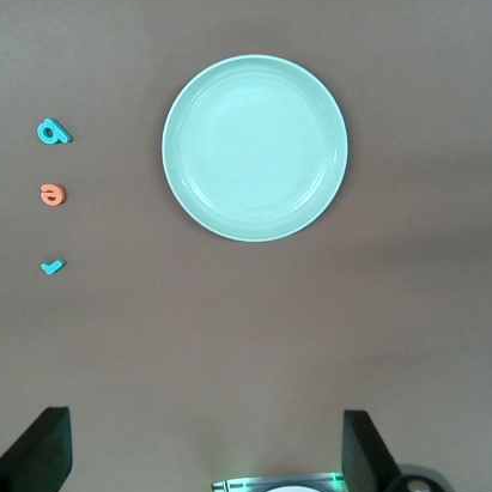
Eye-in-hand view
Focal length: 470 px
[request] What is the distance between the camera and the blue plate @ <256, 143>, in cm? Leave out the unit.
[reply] 51.3
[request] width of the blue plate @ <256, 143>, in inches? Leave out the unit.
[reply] 7.7
